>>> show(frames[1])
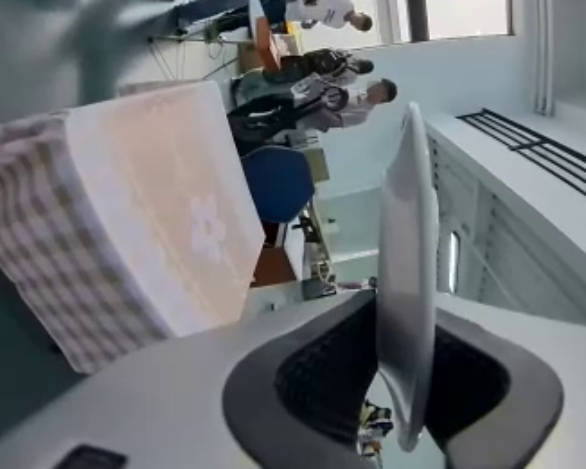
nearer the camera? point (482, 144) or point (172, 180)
point (172, 180)
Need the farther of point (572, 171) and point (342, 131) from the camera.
point (342, 131)
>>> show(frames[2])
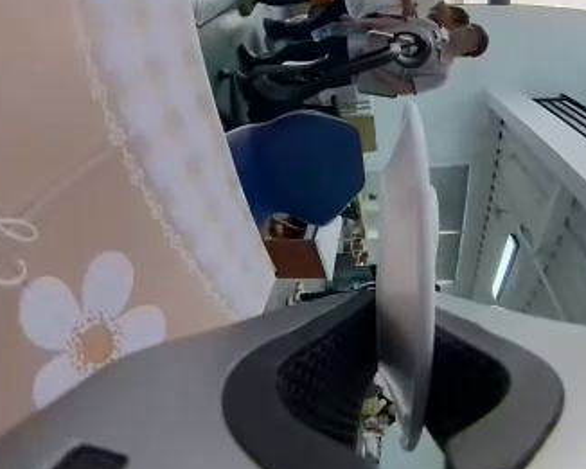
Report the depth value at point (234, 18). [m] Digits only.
1.37
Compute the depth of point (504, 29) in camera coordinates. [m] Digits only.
1.91
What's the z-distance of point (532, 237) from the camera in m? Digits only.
2.11
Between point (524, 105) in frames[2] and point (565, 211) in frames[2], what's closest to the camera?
point (565, 211) in frames[2]
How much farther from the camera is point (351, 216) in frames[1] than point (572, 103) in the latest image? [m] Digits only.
2.74
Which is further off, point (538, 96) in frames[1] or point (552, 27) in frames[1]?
point (538, 96) in frames[1]
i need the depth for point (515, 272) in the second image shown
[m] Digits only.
2.49
